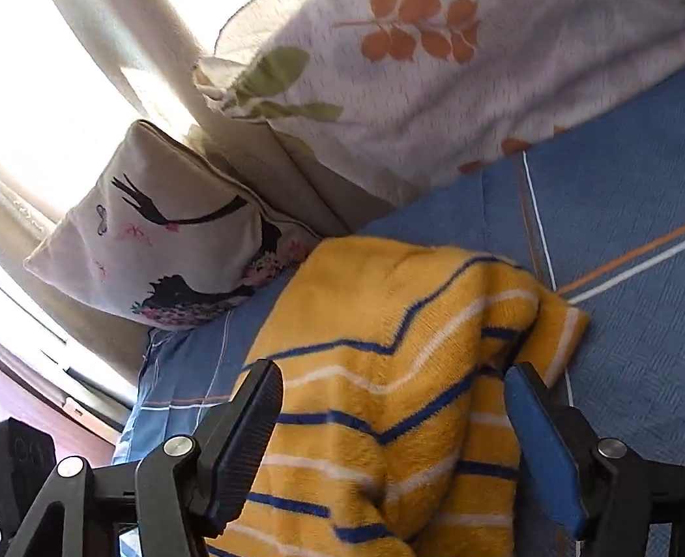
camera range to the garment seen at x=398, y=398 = 16.5 centimeters
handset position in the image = Not in view
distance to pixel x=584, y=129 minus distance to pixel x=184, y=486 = 16.8 centimeters
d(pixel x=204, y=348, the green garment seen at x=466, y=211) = Not in this picture
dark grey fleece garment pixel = Not found
